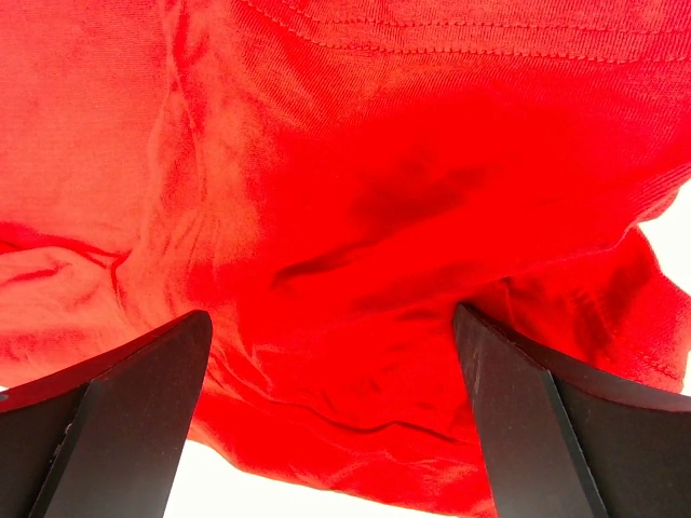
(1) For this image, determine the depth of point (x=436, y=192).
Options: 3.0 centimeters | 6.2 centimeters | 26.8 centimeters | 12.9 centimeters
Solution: 12.9 centimeters
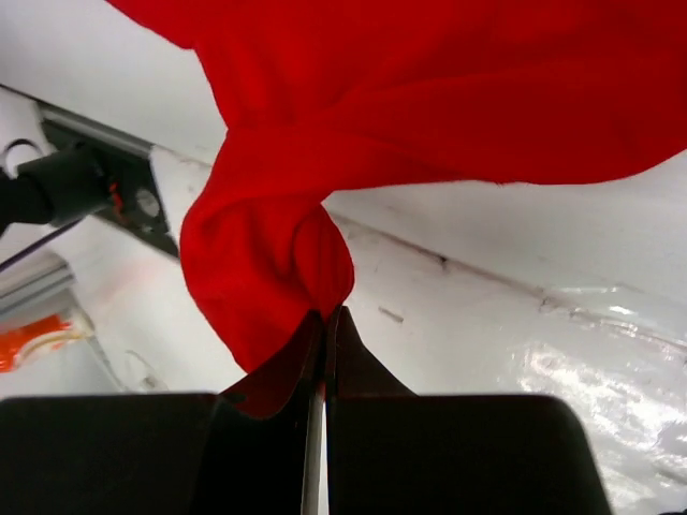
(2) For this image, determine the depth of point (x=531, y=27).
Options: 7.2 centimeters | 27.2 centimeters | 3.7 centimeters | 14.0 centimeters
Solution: 14.0 centimeters
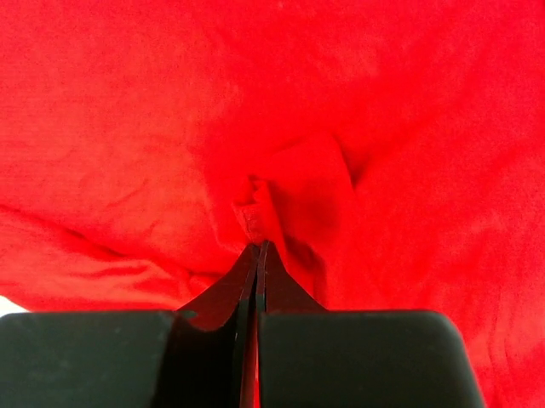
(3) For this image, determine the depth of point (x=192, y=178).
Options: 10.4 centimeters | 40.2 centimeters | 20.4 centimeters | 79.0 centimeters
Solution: 20.4 centimeters
